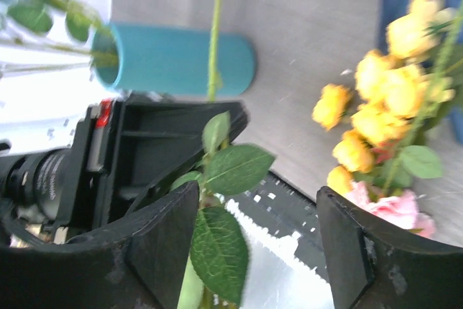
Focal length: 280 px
Q: How far does the arm still need to advance before the fingertips are even with the green stem @ (443, 58)? Answer in millimeters. Use a full sentence.
A: The axial distance from the jaws to the green stem @ (443, 58) is 155 mm.
Q: Does the green stem @ (443, 58) sit on the left-hand side of the gripper in this picture? Answer yes or no.
A: no
